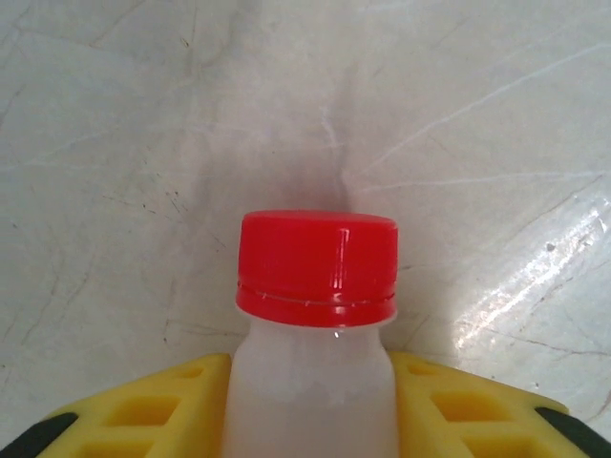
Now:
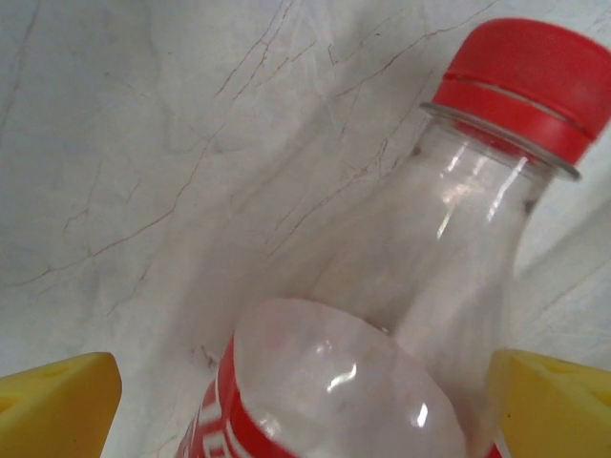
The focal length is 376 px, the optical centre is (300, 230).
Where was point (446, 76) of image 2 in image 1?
moved
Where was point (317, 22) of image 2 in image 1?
out of view
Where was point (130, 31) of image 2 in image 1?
out of view
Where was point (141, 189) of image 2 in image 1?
out of view
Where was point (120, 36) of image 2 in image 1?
out of view
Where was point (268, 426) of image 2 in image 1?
out of view
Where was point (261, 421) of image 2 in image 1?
out of view
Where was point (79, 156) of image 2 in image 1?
out of view
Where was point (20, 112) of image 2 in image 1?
out of view
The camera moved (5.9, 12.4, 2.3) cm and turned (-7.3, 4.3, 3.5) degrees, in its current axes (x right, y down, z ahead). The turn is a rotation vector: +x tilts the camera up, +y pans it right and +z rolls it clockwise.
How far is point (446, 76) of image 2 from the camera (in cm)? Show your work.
Same point in image 1: it moved, so can't triangulate
Estimated depth ≈ 7.1 cm
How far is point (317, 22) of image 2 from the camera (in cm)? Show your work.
Same point in image 1: out of view, so can't triangulate
Estimated depth ≈ 9.4 cm
